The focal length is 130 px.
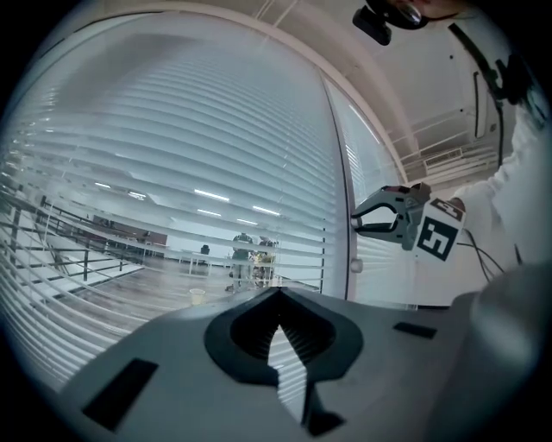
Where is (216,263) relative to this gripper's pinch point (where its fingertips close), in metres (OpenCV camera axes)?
(-0.088, 0.003, 0.050)

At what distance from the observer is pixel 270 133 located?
24.0cm

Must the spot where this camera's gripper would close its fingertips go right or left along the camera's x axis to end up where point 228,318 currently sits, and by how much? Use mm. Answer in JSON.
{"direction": "left", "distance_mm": 33}

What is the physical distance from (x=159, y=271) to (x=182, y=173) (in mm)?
130

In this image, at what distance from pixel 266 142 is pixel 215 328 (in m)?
0.274

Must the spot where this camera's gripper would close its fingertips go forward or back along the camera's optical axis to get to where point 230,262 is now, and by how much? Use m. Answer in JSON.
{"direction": "forward", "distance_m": 0.059}

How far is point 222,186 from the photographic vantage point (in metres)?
0.175

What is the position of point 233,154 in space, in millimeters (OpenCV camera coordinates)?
(-70, -109, 191)

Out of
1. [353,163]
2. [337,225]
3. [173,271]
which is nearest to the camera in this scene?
[173,271]

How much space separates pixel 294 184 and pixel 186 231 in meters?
0.199

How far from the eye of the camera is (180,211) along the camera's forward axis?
0.469 ft

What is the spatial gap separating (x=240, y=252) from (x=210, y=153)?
6.12 inches

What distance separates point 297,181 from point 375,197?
0.502 feet

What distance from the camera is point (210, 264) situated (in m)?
0.155

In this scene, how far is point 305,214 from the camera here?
0.249m

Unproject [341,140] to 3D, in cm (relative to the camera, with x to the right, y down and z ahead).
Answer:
(20.7, -25.8, 35.0)

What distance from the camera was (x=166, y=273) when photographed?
12.7 cm

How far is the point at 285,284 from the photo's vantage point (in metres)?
0.204

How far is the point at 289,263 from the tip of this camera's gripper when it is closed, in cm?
10.7

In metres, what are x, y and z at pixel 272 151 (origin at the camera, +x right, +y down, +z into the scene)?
(-0.007, -0.135, 0.234)

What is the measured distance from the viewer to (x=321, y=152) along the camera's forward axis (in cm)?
31.4

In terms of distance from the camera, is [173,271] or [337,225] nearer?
[173,271]

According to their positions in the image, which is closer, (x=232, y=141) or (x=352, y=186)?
(x=232, y=141)

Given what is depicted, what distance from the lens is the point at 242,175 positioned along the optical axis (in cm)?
19.5

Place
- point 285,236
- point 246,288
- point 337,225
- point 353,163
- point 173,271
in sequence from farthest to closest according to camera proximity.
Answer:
point 353,163, point 337,225, point 285,236, point 246,288, point 173,271

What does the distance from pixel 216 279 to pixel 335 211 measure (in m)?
0.279

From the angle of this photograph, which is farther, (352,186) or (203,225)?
(352,186)
